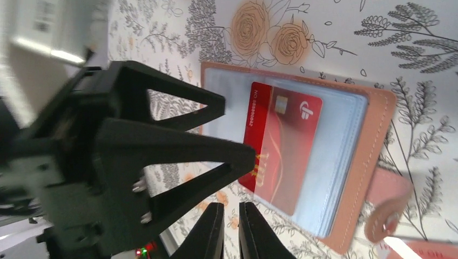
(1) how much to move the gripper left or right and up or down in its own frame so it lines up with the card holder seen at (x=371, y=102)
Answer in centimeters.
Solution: 7.0 cm right, then 3.4 cm up
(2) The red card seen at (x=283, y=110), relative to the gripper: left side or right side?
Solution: Right
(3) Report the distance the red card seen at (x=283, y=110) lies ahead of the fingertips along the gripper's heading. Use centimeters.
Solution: Approx. 7.4 cm
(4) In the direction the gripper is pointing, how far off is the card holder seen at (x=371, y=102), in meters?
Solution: Approx. 0.045 m
